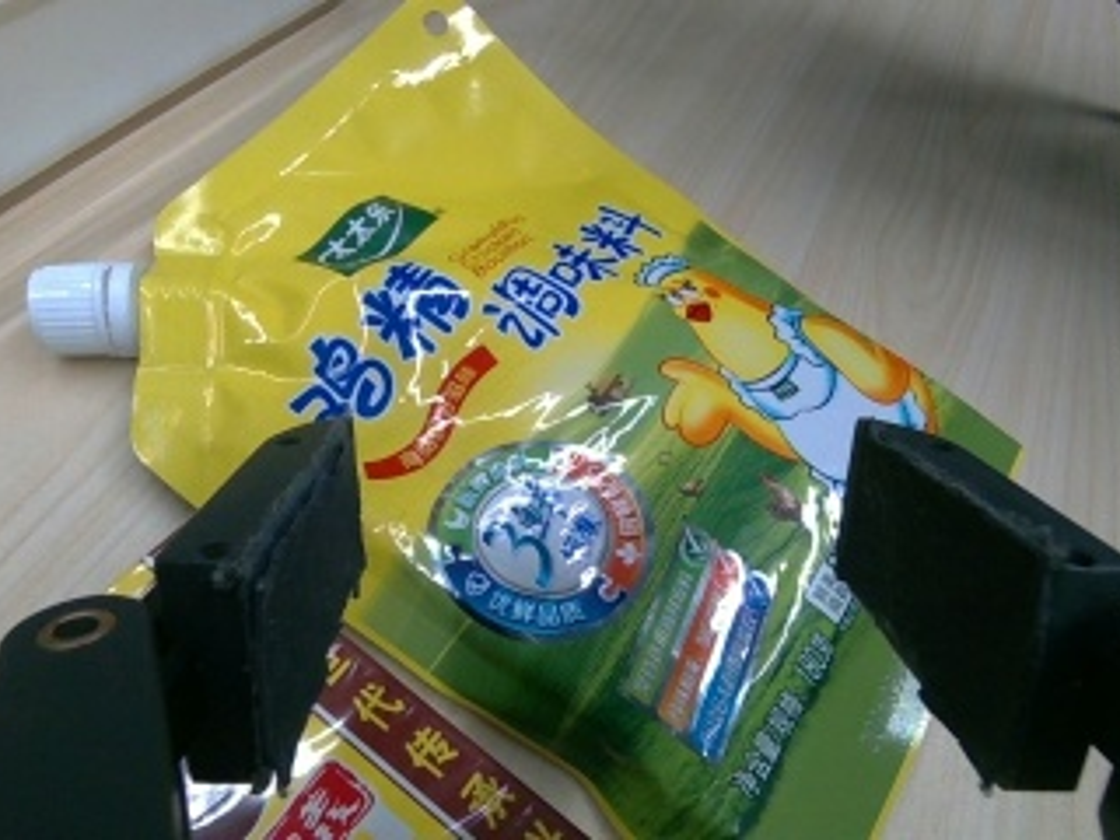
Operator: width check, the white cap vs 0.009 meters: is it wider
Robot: yes
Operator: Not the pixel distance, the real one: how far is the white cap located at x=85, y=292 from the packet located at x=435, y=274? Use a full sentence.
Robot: The estimated distance from the packet located at x=435, y=274 to the white cap located at x=85, y=292 is 0.074 meters.
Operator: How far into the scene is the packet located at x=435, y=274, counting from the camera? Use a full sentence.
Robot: The z-distance from the camera to the packet located at x=435, y=274 is 0.176 meters.
